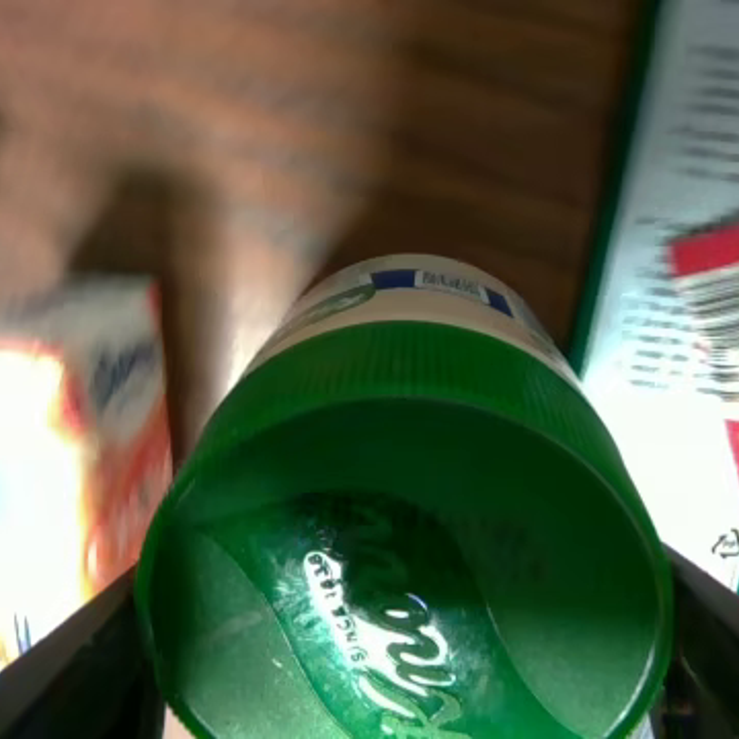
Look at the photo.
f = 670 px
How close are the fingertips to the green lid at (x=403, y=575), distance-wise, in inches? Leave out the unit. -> 0.9
